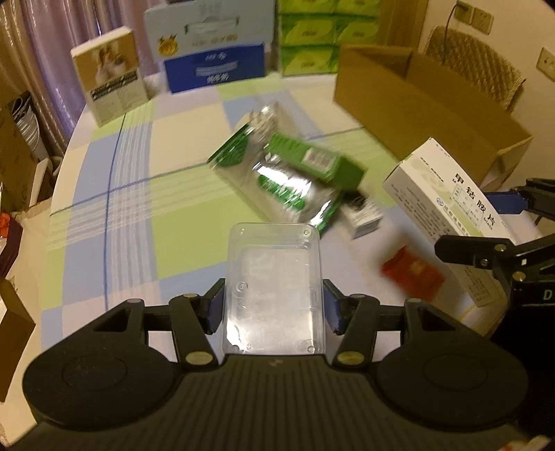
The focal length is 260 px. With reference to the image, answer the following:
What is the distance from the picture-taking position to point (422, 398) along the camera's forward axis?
0.043 m

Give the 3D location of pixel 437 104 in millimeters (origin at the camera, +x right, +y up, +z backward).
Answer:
(202, 156, -271)

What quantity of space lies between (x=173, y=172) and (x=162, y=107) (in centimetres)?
20.1

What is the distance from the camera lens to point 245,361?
0.061 m

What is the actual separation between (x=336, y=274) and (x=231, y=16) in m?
0.489

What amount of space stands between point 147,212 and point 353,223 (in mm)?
256

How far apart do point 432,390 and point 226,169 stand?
0.332 metres

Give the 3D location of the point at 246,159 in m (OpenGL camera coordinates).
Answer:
(-0.046, 0.082, -0.319)

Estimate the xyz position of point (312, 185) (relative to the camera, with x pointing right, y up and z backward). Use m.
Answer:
(0.033, 0.044, -0.290)

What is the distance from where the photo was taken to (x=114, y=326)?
0.245 feet

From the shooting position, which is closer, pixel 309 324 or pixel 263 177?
pixel 309 324

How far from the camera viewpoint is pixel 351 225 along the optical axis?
0.291m

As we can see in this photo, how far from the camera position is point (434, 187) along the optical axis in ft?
0.549

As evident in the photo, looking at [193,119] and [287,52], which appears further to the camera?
[287,52]

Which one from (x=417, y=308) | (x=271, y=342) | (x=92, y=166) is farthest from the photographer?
(x=92, y=166)

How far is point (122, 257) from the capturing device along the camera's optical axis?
0.268 meters

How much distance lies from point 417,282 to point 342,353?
23.7 cm

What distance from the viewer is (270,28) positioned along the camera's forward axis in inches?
16.63

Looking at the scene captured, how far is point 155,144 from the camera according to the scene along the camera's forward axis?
379mm

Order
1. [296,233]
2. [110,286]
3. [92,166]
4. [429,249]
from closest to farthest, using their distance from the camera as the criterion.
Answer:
[296,233] → [110,286] → [429,249] → [92,166]

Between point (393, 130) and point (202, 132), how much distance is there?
310mm

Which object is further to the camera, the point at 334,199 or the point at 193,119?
the point at 193,119

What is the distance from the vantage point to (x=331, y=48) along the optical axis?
491 millimetres
